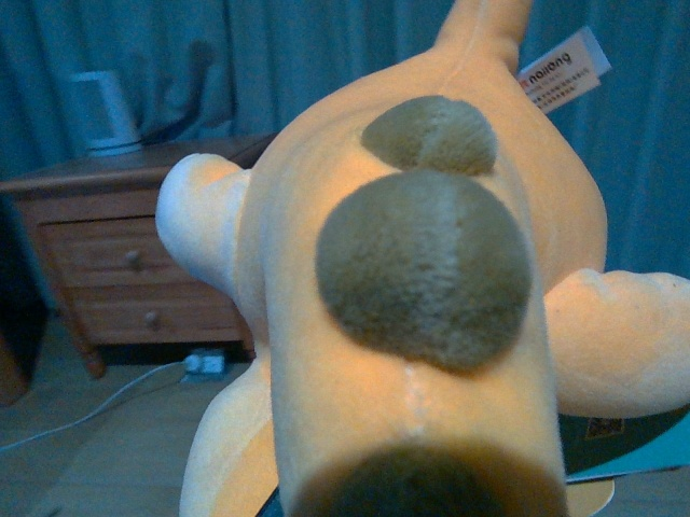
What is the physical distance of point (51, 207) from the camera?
2.872ft

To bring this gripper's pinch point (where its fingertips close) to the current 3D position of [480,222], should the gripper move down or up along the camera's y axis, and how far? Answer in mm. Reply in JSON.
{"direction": "up", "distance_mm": 28}

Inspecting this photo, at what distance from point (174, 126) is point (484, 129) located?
111.2 centimetres

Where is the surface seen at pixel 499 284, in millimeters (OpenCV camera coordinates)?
(19, 3, 54)

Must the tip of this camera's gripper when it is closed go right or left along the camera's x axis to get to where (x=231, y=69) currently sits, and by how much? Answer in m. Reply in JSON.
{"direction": "left", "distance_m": 0.268}

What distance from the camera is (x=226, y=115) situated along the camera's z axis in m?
1.01

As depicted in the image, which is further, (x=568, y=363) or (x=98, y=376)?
(x=98, y=376)

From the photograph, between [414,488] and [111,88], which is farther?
[111,88]

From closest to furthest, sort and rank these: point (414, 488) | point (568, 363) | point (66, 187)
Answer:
point (414, 488) → point (568, 363) → point (66, 187)

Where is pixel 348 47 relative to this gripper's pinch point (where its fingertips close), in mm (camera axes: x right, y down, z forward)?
(0, -490, 824)

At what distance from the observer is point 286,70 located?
3.136 feet

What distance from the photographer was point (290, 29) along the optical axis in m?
0.92

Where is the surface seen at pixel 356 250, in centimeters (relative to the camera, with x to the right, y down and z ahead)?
(0.1, -0.2, 5.5)

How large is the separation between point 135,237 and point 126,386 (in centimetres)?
39.0

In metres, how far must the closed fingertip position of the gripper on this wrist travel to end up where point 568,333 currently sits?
0.05

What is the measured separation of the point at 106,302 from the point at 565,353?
103.8cm

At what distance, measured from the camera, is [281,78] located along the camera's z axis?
96.3cm

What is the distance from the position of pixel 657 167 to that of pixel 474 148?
3.657 feet

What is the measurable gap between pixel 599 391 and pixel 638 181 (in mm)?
1058

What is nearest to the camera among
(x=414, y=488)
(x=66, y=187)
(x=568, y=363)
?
(x=414, y=488)

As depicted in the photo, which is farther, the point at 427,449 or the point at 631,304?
the point at 631,304

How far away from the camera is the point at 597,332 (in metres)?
0.10

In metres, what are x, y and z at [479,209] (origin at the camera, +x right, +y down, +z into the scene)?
(0.017, -0.007, 0.056)

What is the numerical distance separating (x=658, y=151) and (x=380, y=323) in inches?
44.34

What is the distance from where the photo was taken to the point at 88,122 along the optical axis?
97.7 centimetres

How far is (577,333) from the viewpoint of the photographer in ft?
0.34

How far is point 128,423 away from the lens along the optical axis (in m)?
0.91
